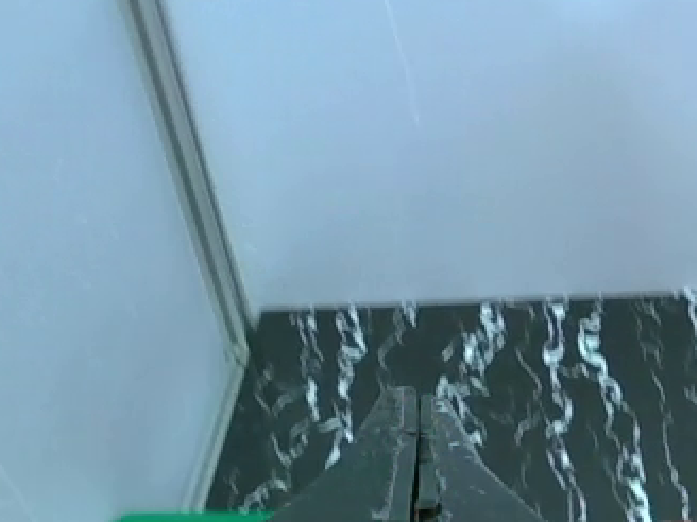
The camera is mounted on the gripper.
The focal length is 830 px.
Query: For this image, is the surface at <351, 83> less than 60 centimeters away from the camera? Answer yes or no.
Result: No.
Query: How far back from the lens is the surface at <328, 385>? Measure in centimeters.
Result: 87.1 centimeters.
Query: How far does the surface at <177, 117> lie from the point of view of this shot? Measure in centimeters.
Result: 82.6 centimeters.
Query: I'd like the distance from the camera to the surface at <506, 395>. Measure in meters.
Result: 0.822 meters.
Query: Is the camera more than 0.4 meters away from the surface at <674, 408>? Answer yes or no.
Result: Yes.
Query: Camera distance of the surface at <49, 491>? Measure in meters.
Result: 0.601 meters.
